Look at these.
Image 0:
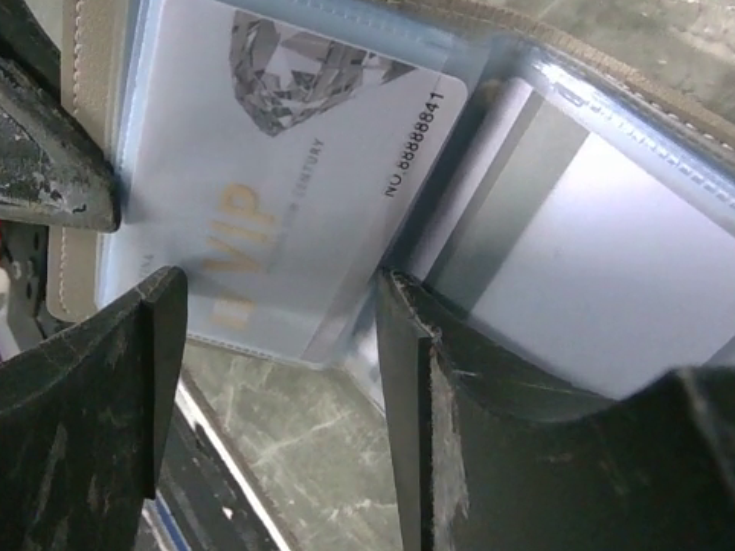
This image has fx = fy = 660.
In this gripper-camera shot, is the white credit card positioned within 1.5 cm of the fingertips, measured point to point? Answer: No.
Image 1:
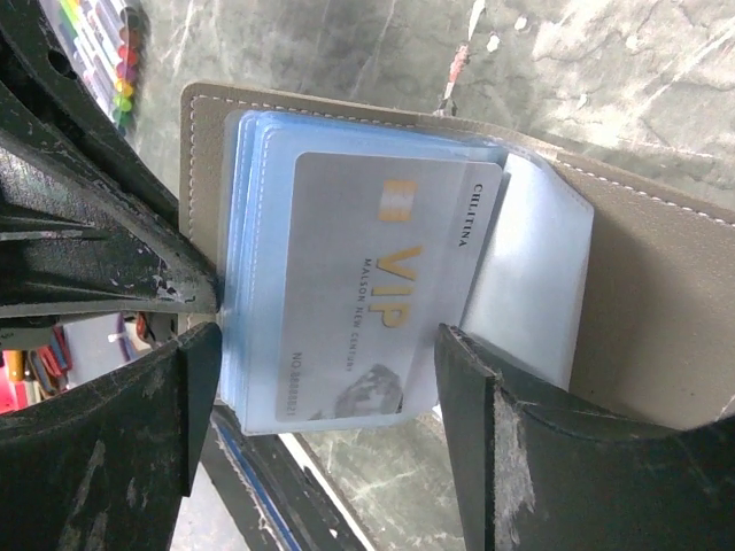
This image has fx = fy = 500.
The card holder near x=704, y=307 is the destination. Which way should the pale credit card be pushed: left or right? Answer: right
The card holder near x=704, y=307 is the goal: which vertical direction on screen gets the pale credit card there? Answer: down
